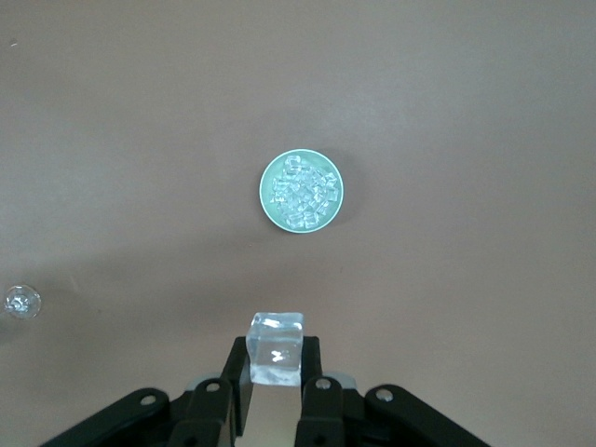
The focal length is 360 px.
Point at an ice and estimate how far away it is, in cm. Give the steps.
Location: (276, 334)
Edge pixels: (274, 313), (274, 385)
Size in the image = 385 − 313 = 72 px
True size ≈ 3.0 cm
Depth = focal length × true size ÷ size in the image = 360 × 3.0 ÷ 72 = 15.0 cm
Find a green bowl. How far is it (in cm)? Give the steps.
Location: (313, 157)
Edge pixels: (301, 149), (301, 233)
Size in the image = 233 − 149 = 84 px
True size ≈ 13.5 cm
Depth = focal length × true size ÷ size in the image = 360 × 13.5 ÷ 84 = 57.9 cm
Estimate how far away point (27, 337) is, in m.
0.692
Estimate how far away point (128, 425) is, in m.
0.098
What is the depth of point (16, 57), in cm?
60.7
